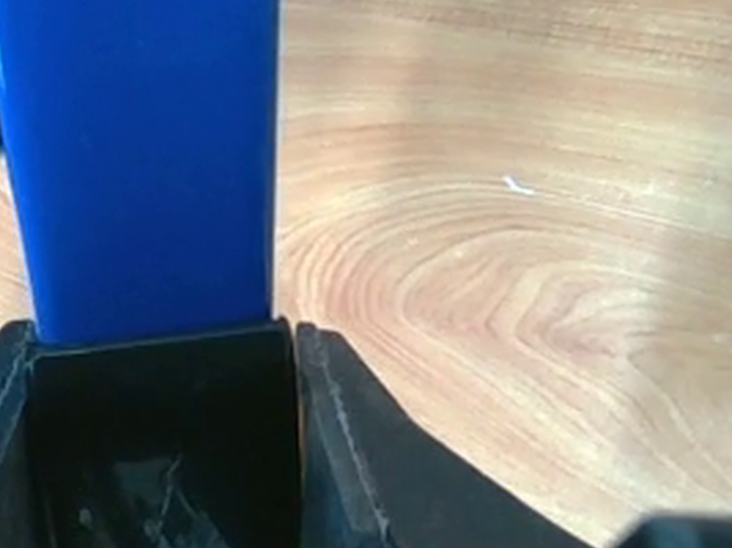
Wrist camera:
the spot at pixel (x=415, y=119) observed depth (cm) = 26.1
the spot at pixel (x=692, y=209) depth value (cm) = 23.0
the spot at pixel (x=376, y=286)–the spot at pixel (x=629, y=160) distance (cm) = 6.2
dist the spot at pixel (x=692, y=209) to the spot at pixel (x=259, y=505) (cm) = 13.0
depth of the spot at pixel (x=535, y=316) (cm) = 24.7
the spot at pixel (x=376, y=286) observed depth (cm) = 26.7
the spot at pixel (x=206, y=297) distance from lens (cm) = 11.7
